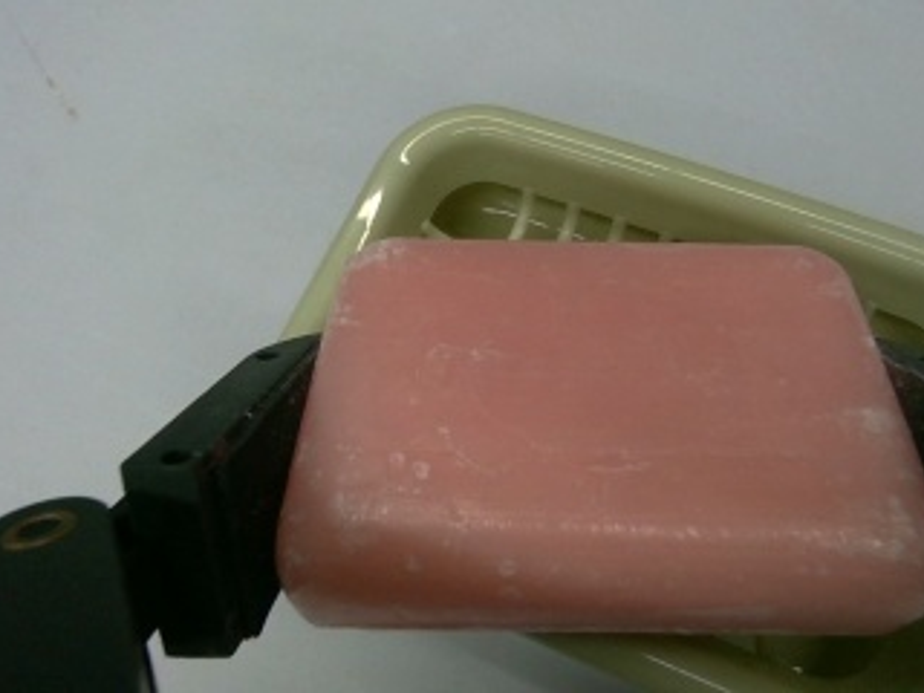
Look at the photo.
**how long is the soap seen at (x=607, y=449) actually, not in the image**
close to 70mm

**What gripper opening do I need for the soap seen at (x=607, y=449)?**
About 49mm, judging by the image.

